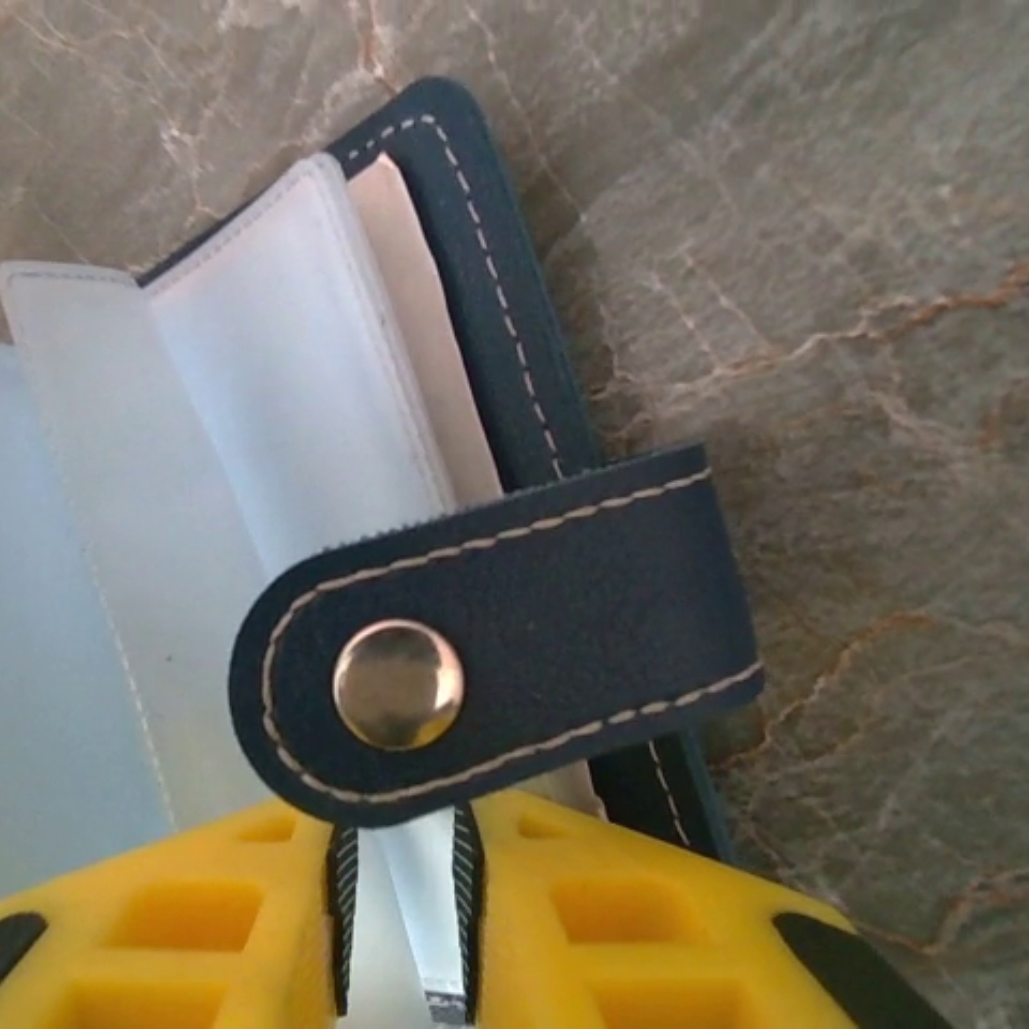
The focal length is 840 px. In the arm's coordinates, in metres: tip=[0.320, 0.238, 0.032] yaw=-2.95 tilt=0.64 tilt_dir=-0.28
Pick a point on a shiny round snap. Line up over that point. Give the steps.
Shiny round snap: at (397, 676)
Going straight down, the gripper lands at: (432, 801)
Gap right in the picture ≈ 0.017 m (measured in the arm's xy plane; from this camera angle, the point appears left of the landing spot)
Gap up in the picture ≈ 0.030 m
Picture right, in the arm's axes = (cos(yaw), sin(yaw)) = (cos(-2.95), sin(-2.95)) = (-0.982, -0.190)
Picture up, in the arm's axes = (-sin(yaw), cos(yaw)) = (0.190, -0.982)
Move = gap right · picture right + gap up · picture up = 0.017 · (-0.982, -0.190) + 0.030 · (0.190, -0.982) = (-0.011, -0.033) m
Goal = tip + move = (0.320, 0.238) + (-0.011, -0.033) = (0.309, 0.205) m
Distance to move = √((-0.011)² + (-0.033)²) = 0.035 m
Already lined up (within 0.02 m)? 0.035 ≥ 0.02, so no
